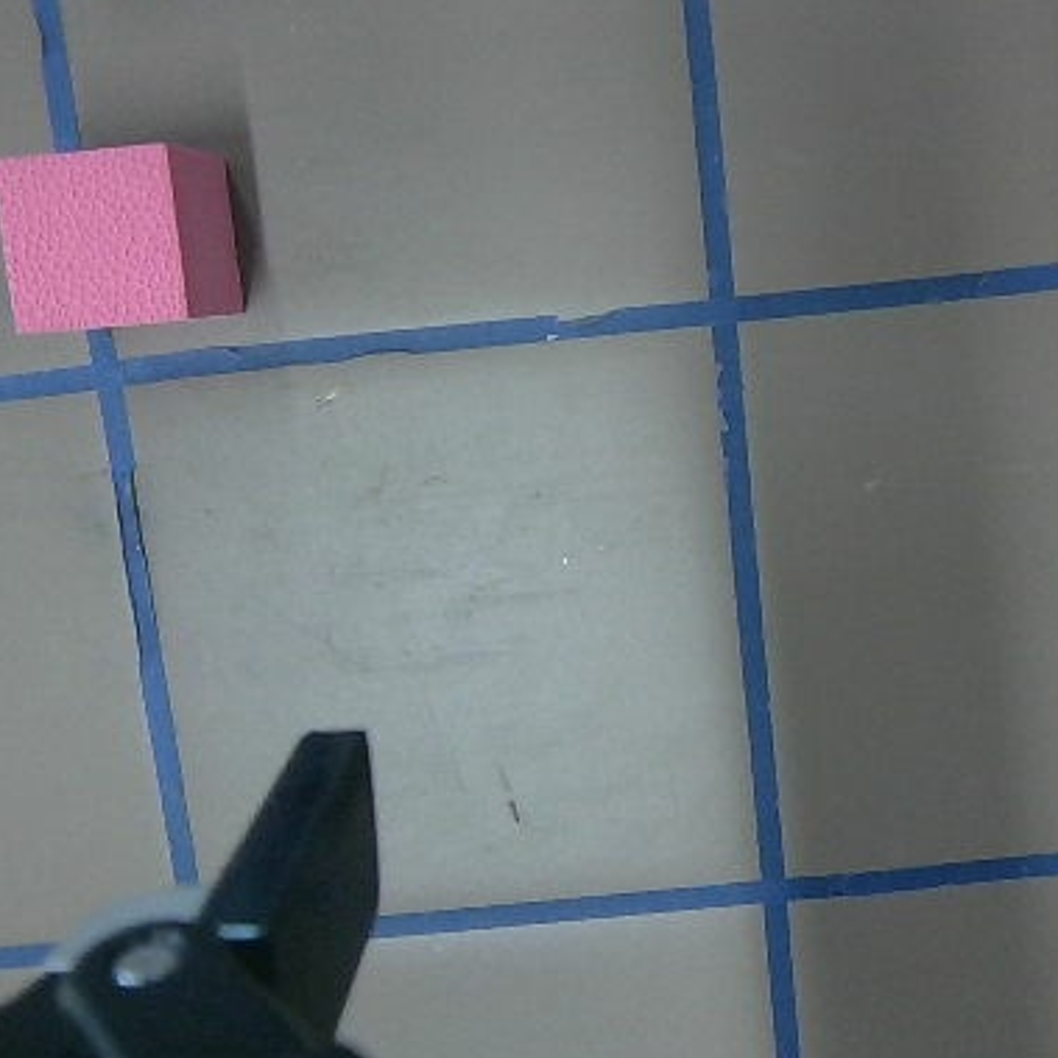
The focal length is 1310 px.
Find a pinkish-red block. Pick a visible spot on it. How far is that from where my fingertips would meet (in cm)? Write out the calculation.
Where the fingertips would meet: at (764, 750), depth ≈ 15.9 cm
Pinkish-red block: at (118, 235), depth ≈ 43.8 cm
Forward = object depth - fingertip depth = 43.8 - 15.9 = 27.9 cm
Right of the fingertips ≈ -19.7 cm
Down from the fingertips ≈ -10.5 cm
Straight-line distance = √(forward² + right² + down²) = √(27.9² + (-19.7)² + (-10.5)²) = 35.7 cm
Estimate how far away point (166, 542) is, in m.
0.52
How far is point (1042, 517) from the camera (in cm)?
51.1
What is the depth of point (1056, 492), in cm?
51.0
